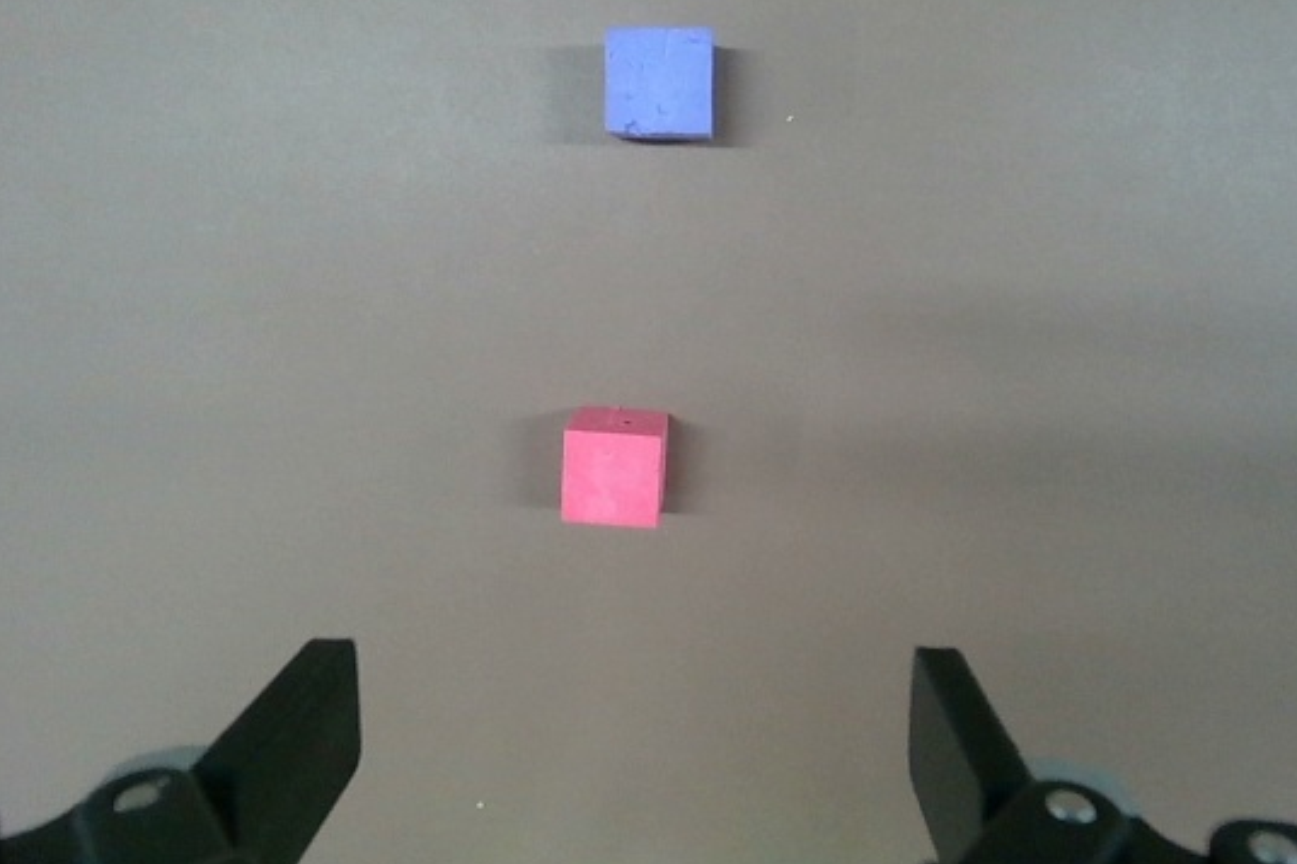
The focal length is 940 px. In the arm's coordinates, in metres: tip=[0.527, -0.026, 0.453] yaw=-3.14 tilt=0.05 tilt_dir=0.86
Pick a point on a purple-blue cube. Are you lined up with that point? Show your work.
Purple-blue cube: pixel (656, 64)
Spot straight below the gripper: (702, 354)
Offset right in the image: about -0.021 m
Offset up in the image: about 0.176 m
Image right, in the arm's axes = (cos(yaw), sin(yaw)) = (cos(-3.14), sin(-3.14)) = (-1.000, -0.002)
Image up, in the arm's axes = (-sin(yaw), cos(yaw)) = (0.002, -1.000)
Move = offset right * image right + offset up * image up = -0.021 * (-1.000, -0.002) + 0.176 * (0.002, -1.000) = (0.021, -0.176) m
Goal = tip + move = (0.527, -0.026) + (0.021, -0.176) = (0.548, -0.202) m
Distance to move = sqrt(0.021^2 + (-0.176)^2) = 0.177 m
Lined up (within 0.02 m)? 0.177 >= 0.02, so no
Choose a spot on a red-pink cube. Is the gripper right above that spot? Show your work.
Red-pink cube: pixel (615, 446)
Spot straight below the gripper: (702, 354)
Offset right in the image: about -0.052 m
Offset up in the image: about -0.048 m
Image right, in the arm's axes = (cos(yaw), sin(yaw)) = (cos(-3.14), sin(-3.14)) = (-1.000, -0.002)
Image up, in the arm's axes = (-sin(yaw), cos(yaw)) = (0.002, -1.000)
Move = offset right * image right + offset up * image up = -0.052 * (-1.000, -0.002) + (-0.048) * (0.002, -1.000) = (0.052, 0.048) m
Goal = tip + move = (0.527, -0.026) + (0.052, 0.048) = (0.579, 0.022) m
Distance to move = sqrt(0.052^2 + 0.048^2) = 0.071 m
Lined up (within 0.02 m)? 0.071 >= 0.02, so no
